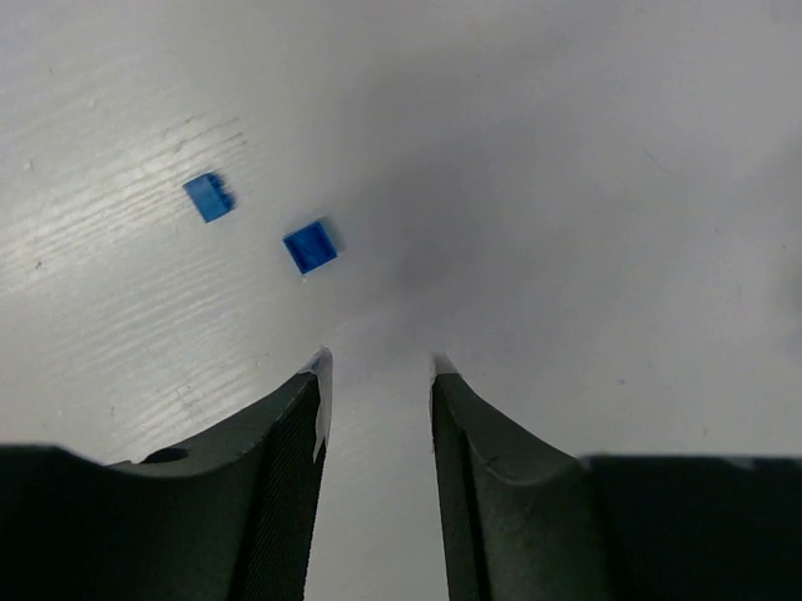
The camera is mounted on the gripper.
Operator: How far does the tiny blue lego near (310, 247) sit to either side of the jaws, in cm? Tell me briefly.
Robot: Probably 3.0 cm left.
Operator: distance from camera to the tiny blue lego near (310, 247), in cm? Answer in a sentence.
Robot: The depth is 19.5 cm.
